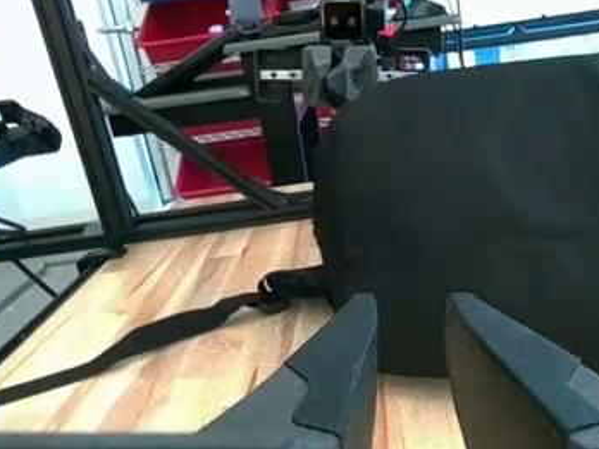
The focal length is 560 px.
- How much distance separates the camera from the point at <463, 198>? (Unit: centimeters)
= 34.5
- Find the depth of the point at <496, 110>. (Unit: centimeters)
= 34.1
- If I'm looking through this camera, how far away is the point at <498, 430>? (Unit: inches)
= 2.9
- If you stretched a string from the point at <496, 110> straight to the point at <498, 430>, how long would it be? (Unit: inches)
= 11.9
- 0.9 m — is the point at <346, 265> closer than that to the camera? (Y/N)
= Y
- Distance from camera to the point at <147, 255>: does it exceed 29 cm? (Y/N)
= Y
